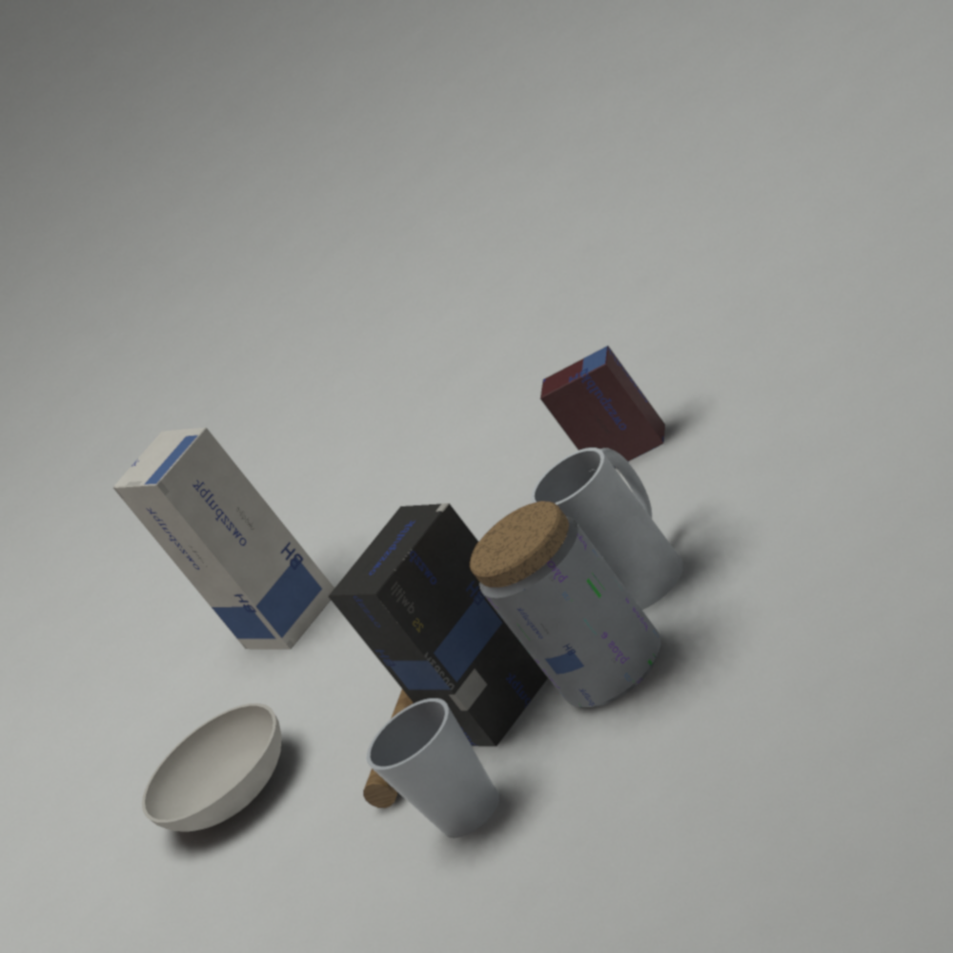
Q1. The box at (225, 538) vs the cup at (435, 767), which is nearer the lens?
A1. cup

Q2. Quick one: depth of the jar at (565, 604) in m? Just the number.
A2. 2.48

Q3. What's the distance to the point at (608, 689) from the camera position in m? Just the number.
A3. 2.52

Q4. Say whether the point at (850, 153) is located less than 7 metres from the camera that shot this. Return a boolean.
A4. true

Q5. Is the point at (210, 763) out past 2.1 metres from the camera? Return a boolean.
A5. true

